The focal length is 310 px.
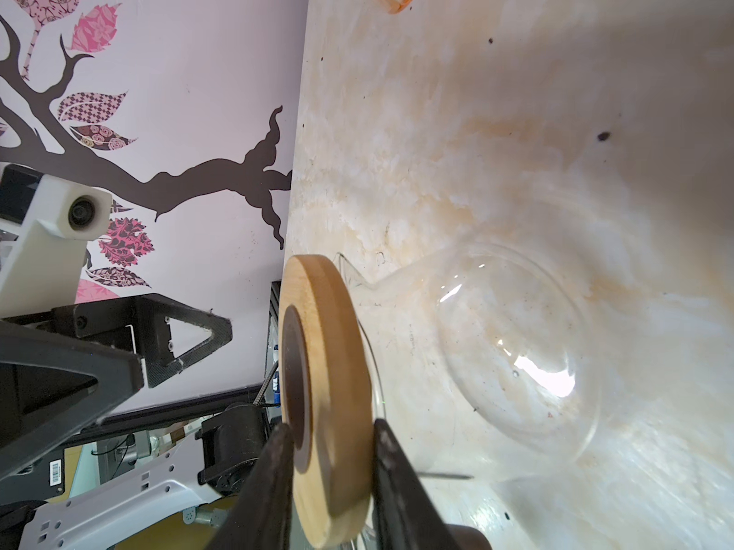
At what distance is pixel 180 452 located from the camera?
34.3cm

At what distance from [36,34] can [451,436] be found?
619mm

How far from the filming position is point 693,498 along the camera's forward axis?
13.3 centimetres

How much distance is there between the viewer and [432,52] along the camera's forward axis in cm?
22.2

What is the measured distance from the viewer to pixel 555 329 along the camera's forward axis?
0.17 meters

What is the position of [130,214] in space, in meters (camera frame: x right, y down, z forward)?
(-0.397, -0.095, 0.467)

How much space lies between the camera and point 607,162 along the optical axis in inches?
5.66

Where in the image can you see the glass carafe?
(521,333)

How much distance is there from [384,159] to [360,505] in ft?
0.82

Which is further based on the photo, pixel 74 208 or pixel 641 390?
pixel 74 208

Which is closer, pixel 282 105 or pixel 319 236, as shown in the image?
pixel 319 236

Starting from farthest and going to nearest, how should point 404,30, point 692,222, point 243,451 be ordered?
point 243,451 > point 404,30 > point 692,222

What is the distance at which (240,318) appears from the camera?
664 millimetres

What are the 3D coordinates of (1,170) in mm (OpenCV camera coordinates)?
(-508, -136, 362)

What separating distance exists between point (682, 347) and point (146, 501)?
0.45 metres

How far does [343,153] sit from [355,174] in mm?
38

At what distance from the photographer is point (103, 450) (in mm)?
720

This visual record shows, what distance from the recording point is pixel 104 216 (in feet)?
0.59
